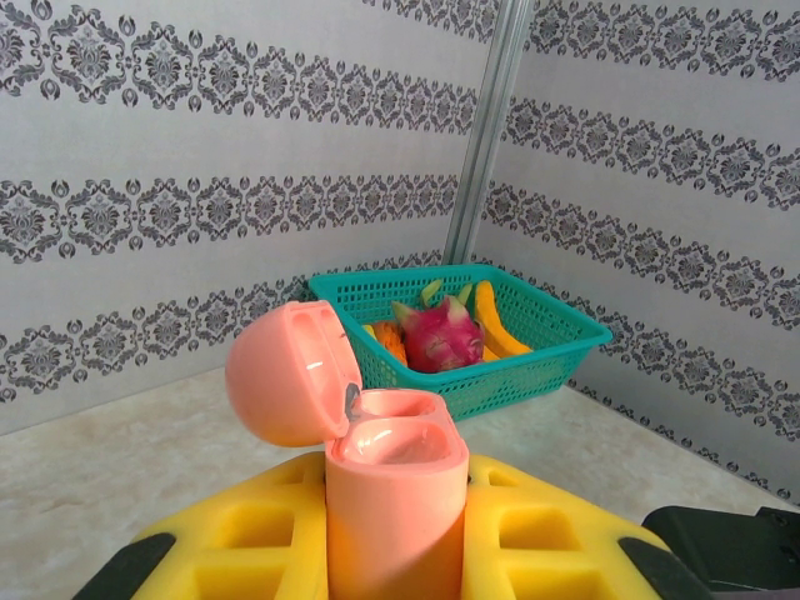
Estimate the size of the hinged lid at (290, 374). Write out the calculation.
Physical size ≈ 1.9 cm
Edge pixels: (270, 312), (314, 444)
Apparent size = sqrt((314 - 270)^2 + (444 - 312)^2) = 139 px
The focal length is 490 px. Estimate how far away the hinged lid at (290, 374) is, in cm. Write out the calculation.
Distance from the camera = focal length * physical size / apparent size = 490 * 1.9 / 139 = 6.7 cm
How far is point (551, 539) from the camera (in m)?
0.068
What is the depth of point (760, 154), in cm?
58.0
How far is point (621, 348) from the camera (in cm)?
73.6
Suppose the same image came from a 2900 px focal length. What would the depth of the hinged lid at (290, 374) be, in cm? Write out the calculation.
Distance from the camera = focal length * physical size / apparent size = 2900 * 1.9 / 139 = 39.6 cm
